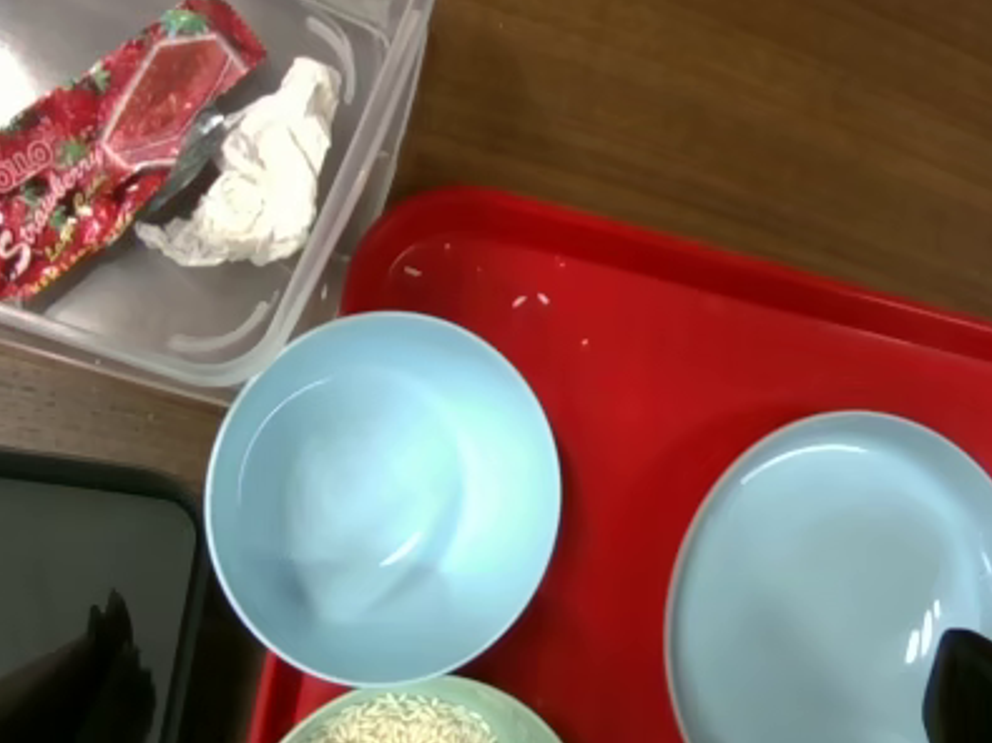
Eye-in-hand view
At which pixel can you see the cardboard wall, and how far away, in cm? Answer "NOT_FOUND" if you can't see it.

NOT_FOUND

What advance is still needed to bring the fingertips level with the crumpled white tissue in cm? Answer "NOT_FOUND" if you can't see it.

22.5 cm

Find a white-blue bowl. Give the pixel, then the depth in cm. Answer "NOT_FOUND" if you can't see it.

[382, 495], 30.9 cm

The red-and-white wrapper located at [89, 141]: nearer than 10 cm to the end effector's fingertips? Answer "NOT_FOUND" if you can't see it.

No

